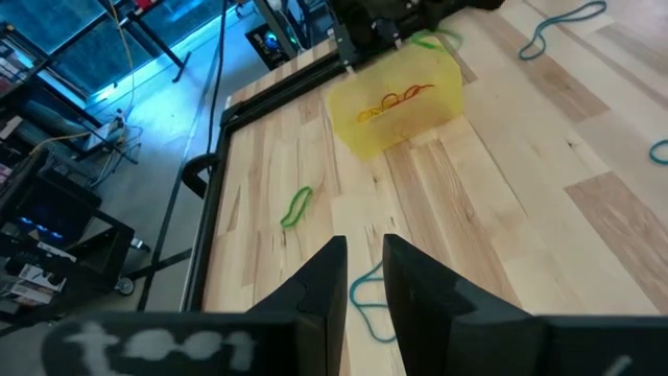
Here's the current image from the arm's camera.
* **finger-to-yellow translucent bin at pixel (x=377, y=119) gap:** 37.4 centimetres.
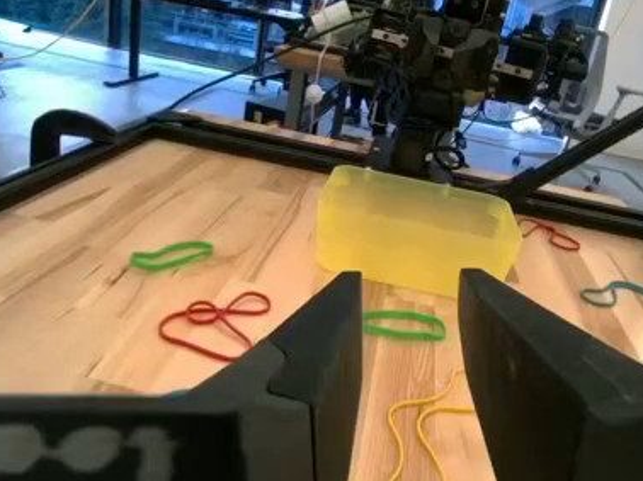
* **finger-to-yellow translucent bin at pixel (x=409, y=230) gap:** 37.7 centimetres.
